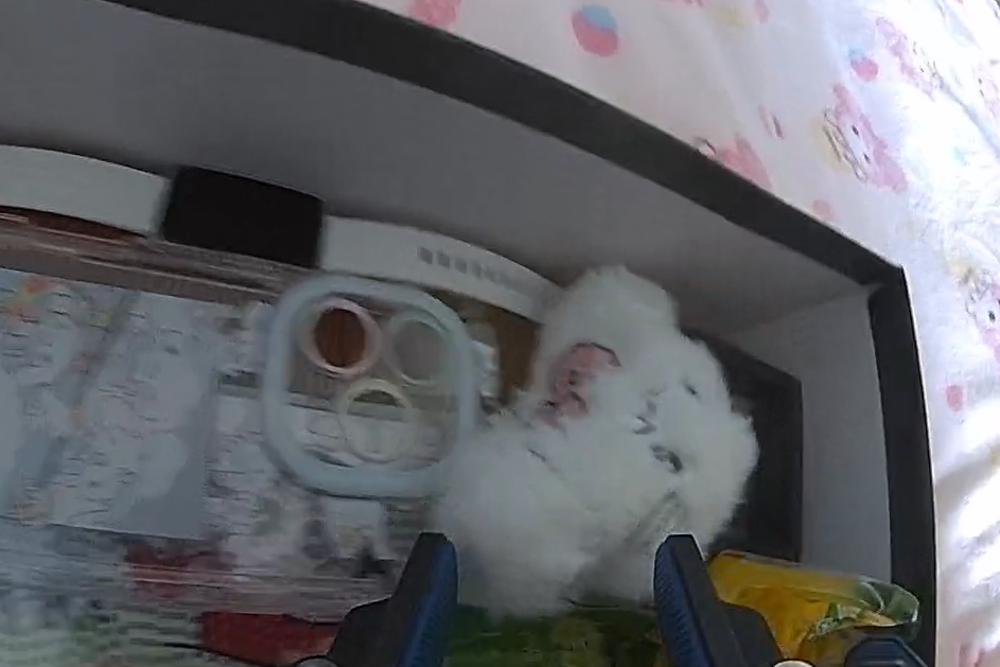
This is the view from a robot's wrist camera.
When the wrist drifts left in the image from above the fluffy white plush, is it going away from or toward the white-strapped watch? toward
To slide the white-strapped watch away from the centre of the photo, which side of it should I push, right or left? right
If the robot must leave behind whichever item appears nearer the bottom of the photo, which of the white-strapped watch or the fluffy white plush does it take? the white-strapped watch
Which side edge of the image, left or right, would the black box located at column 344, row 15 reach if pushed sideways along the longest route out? right
